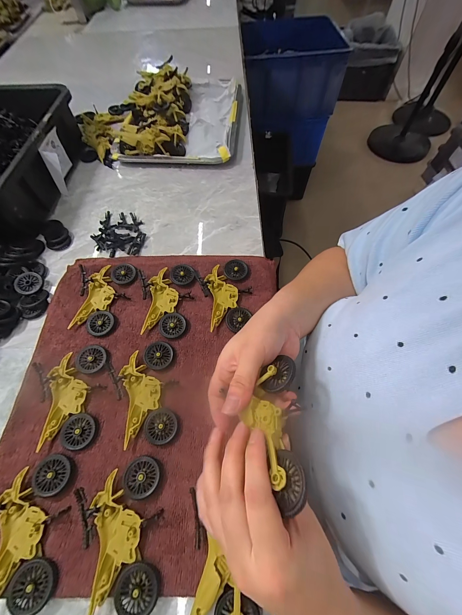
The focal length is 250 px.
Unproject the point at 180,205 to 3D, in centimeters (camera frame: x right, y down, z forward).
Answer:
(-9.7, -19.5, 47.5)

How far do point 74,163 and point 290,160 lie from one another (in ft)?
3.534

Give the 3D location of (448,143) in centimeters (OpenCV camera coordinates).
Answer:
(116.7, -88.1, 132.7)

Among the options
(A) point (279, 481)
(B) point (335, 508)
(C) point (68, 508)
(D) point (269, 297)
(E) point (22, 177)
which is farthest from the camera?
(E) point (22, 177)

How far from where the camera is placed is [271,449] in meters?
0.182

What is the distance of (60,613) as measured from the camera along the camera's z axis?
22.2cm

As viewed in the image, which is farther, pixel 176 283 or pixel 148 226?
pixel 148 226

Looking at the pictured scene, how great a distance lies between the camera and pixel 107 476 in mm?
263

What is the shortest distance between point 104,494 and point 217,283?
0.277 metres

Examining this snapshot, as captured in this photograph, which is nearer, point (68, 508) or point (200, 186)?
point (68, 508)

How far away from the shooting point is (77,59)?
106.0 cm

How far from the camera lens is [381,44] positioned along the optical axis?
73.17 inches

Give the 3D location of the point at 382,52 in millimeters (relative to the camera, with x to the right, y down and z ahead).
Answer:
(1163, -1967, 1902)

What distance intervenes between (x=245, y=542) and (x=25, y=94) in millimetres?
834

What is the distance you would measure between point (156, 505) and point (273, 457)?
0.161 meters

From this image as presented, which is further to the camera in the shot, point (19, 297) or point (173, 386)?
point (19, 297)

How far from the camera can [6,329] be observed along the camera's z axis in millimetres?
347

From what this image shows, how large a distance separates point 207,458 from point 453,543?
0.533 ft

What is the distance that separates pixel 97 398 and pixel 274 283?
28.5 centimetres

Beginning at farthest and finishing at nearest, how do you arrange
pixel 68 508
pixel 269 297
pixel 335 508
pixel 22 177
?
pixel 22 177 > pixel 269 297 > pixel 68 508 > pixel 335 508

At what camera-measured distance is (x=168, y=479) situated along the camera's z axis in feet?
0.861

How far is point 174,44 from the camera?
92.6cm

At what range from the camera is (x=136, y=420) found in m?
0.285
